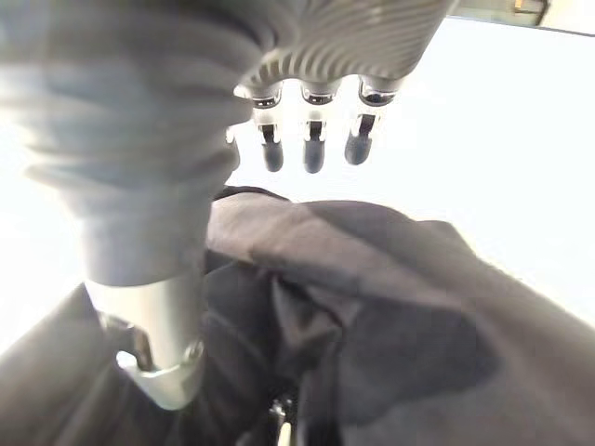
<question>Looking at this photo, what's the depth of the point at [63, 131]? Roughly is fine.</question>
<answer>about 5 cm</answer>
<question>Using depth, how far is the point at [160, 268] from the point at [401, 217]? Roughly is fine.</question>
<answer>about 11 cm</answer>
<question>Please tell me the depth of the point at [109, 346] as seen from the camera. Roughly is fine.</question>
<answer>about 9 cm</answer>
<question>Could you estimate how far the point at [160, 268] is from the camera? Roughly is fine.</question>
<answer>about 7 cm</answer>
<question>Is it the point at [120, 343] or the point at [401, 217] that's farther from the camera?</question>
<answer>the point at [401, 217]</answer>
